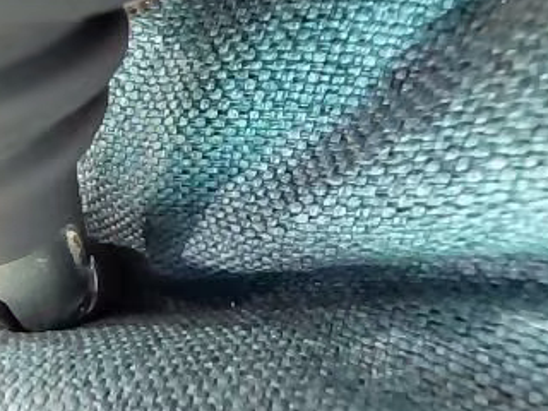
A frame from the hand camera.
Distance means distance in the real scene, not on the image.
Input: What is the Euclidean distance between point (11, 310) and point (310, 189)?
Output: roughly 5.0 centimetres
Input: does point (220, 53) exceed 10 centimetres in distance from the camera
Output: no
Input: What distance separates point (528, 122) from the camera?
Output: roughly 6.8 centimetres
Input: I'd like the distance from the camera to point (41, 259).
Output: roughly 6.6 centimetres
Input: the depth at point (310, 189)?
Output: roughly 7.3 centimetres
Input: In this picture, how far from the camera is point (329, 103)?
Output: roughly 7.4 centimetres
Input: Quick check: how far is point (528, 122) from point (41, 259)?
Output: roughly 6.4 centimetres
